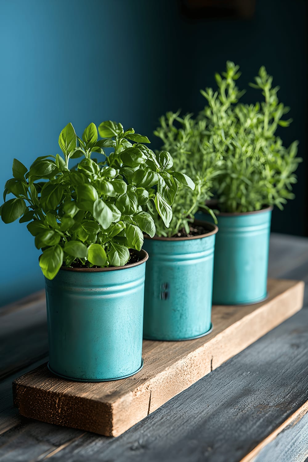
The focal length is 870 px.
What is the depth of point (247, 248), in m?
1.373
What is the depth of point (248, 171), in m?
1.366
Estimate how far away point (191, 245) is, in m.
1.208
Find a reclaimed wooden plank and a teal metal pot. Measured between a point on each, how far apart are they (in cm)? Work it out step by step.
Reclaimed wooden plank: pixel (157, 369), depth ≈ 113.8 cm
Teal metal pot: pixel (96, 321), depth ≈ 107.6 cm
Difference across the image ≈ 10.3 cm
Depth difference = 113.8 - 107.6 = 6.2 cm
Total distance = √(difference across the image² + depth difference²) = √(10.3² + 6.2²) = 12.0 cm
